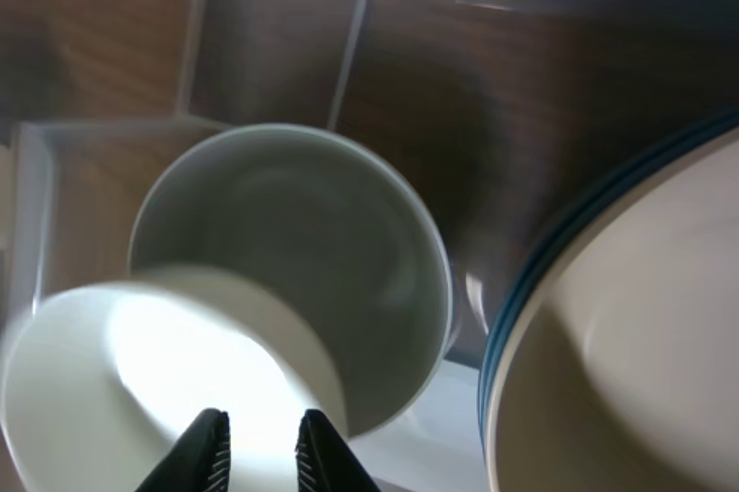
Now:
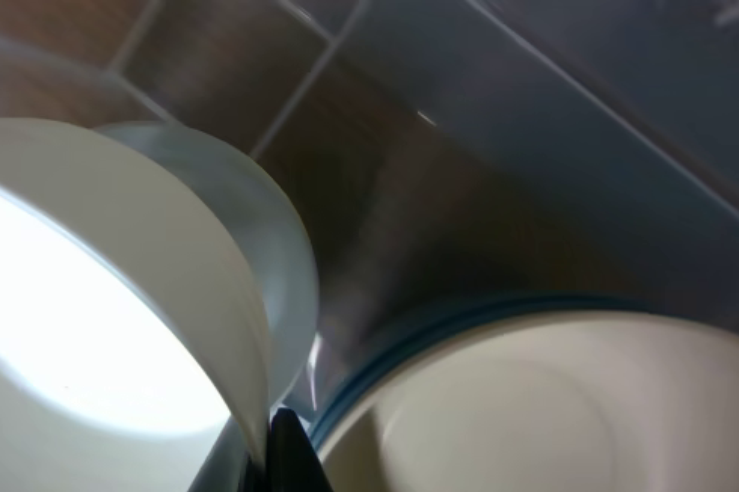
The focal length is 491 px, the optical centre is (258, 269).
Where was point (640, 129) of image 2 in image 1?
out of view
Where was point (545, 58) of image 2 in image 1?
out of view
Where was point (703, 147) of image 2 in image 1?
out of view
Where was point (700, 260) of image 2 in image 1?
out of view
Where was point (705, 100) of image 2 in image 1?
out of view
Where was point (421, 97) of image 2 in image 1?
out of view
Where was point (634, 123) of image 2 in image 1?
out of view
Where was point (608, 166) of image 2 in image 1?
out of view
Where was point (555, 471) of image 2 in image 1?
out of view
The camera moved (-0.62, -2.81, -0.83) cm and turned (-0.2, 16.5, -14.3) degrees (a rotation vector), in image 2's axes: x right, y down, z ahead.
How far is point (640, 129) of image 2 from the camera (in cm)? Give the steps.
Same point in image 1: out of view, so can't triangulate
Depth by eye ≈ 20.3 cm
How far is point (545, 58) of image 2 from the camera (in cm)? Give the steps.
Same point in image 1: out of view, so can't triangulate
Depth by eye ≈ 20.2 cm
